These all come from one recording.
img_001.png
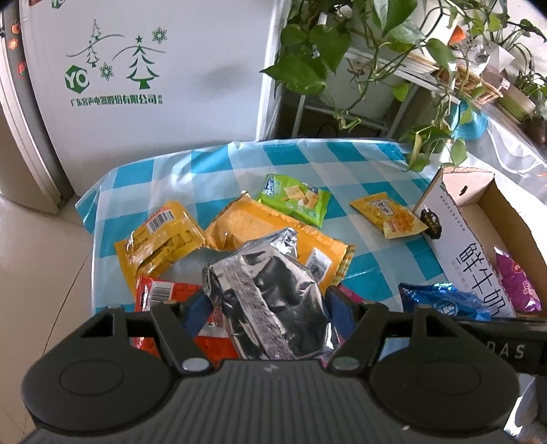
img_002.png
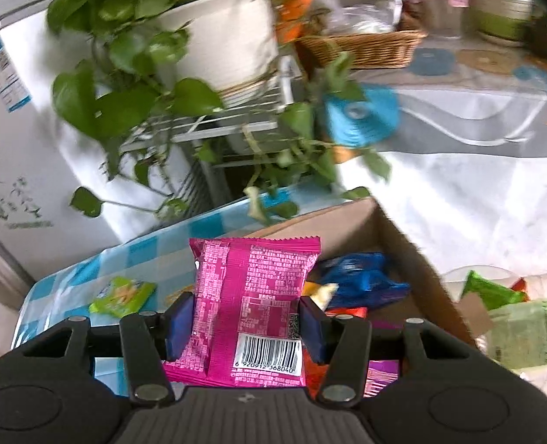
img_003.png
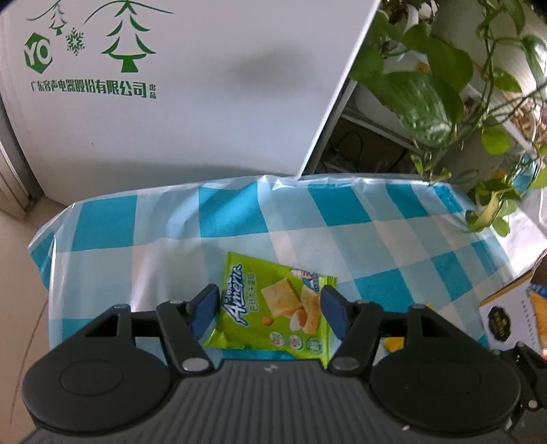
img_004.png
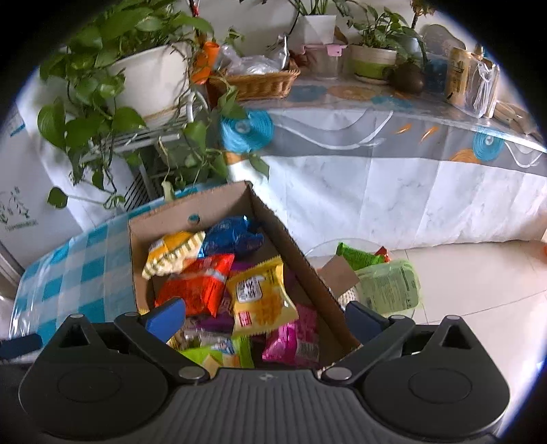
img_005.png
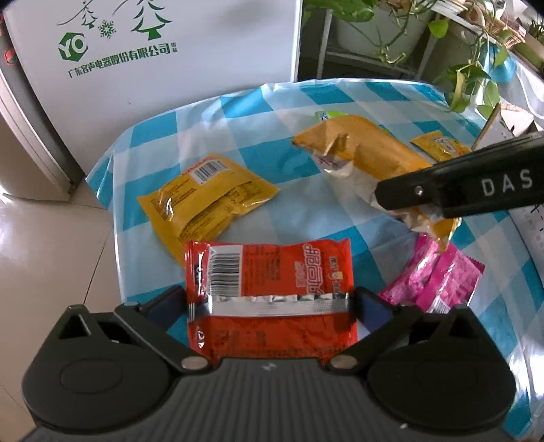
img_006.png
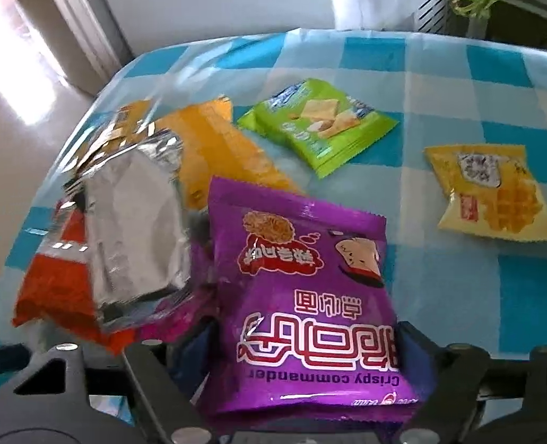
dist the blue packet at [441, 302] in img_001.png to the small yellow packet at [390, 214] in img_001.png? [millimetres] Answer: roughly 159 millimeters
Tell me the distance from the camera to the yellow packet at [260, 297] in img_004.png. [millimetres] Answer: roughly 242 millimeters
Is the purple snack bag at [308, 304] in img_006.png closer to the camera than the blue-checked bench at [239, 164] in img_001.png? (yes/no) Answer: yes
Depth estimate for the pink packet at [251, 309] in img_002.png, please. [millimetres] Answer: roughly 132 millimeters
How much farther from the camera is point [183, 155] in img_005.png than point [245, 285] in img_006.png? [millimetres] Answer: 90 millimeters
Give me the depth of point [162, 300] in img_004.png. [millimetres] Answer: roughly 268 millimeters
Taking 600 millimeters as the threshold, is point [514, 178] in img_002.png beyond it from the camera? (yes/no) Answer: no
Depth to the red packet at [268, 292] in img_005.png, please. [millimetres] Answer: roughly 123 millimeters
